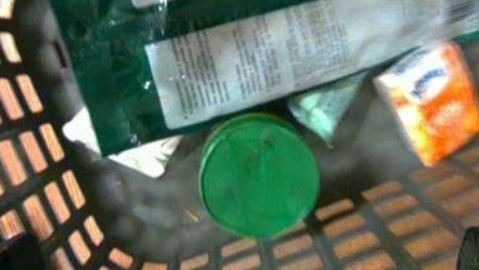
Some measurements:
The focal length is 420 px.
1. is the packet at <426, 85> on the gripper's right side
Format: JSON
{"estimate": true}
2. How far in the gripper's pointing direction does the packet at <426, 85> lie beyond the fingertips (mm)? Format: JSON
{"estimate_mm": 194}
